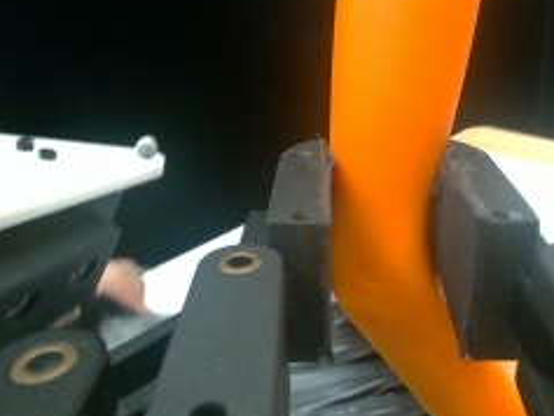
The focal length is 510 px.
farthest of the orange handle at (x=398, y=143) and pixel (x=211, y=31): pixel (x=211, y=31)
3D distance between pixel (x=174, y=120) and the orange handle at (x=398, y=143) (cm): 108.9
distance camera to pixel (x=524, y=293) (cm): 7.4
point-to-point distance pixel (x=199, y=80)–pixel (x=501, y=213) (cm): 111.6
